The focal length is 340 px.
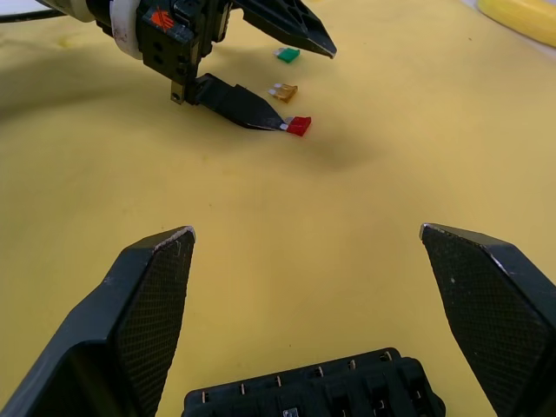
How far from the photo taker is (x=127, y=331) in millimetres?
61

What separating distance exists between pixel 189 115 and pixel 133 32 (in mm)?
67

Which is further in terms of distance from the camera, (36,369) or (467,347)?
(467,347)

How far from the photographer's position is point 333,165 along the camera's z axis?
22.6 centimetres

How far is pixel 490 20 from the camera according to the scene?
373 mm

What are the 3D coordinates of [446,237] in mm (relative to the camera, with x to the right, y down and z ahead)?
(46, 9, 91)

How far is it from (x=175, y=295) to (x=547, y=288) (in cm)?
8.1

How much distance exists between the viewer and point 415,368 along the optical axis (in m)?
0.129

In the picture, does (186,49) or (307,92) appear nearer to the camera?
(186,49)

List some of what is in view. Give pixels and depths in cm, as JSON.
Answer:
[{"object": "green fuse", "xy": [288, 55], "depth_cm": 29.7}]

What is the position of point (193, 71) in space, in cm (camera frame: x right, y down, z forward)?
(-5.3, -8.5, 21.6)

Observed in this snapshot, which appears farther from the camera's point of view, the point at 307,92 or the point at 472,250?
the point at 307,92

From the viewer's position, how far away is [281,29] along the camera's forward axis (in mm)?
206

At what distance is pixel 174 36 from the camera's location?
0.184 m

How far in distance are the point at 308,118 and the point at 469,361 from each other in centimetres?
19.6

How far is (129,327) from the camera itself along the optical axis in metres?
0.061

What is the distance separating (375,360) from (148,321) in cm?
10.2

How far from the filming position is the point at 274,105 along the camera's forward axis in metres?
0.259
